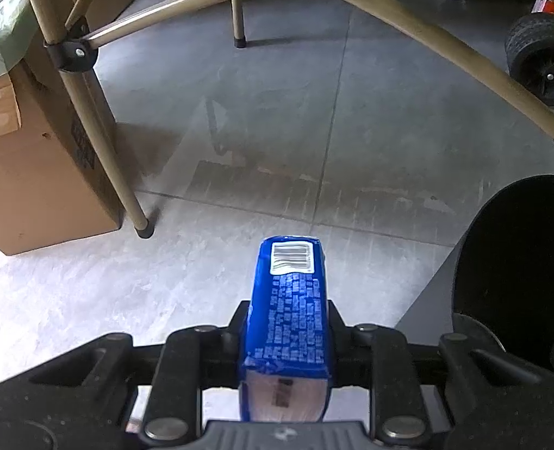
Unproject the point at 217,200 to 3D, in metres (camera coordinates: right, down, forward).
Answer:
(-0.084, -0.034, 0.569)

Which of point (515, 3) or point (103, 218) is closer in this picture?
point (103, 218)

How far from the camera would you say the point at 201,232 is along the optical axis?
545 mm

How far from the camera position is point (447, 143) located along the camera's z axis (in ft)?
2.02

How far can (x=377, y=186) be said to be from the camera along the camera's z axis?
0.58m

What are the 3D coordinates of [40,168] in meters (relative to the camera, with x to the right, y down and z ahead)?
(-0.265, -0.061, 0.397)

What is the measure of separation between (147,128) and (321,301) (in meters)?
0.60

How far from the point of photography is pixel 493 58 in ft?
2.40

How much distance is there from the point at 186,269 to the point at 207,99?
1.024 feet

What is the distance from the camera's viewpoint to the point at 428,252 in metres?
0.52

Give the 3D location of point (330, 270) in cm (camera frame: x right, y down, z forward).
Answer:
(6.9, 5.8, 51.6)

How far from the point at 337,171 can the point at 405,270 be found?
17.8 centimetres

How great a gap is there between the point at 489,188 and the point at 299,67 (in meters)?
0.40

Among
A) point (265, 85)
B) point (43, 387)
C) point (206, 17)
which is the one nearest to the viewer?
point (43, 387)

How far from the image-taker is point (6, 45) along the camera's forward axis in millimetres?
260

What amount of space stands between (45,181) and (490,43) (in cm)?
90.1

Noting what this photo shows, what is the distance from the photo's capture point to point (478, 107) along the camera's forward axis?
0.66 m

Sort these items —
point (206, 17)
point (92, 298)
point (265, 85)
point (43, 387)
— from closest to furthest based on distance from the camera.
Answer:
point (43, 387) → point (92, 298) → point (265, 85) → point (206, 17)

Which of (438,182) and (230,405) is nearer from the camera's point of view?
(230,405)

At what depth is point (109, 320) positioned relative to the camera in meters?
0.48

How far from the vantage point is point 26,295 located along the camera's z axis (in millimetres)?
497

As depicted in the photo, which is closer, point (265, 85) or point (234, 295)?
point (234, 295)

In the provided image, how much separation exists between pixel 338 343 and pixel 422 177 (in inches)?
20.83
